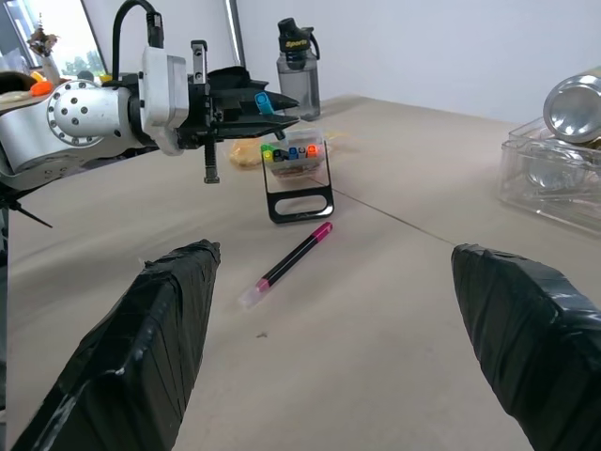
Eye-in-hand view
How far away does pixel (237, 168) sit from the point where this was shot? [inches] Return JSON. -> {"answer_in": 23.5}
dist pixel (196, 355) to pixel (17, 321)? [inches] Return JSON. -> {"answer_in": 14.0}
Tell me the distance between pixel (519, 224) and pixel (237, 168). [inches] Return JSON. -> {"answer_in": 15.8}
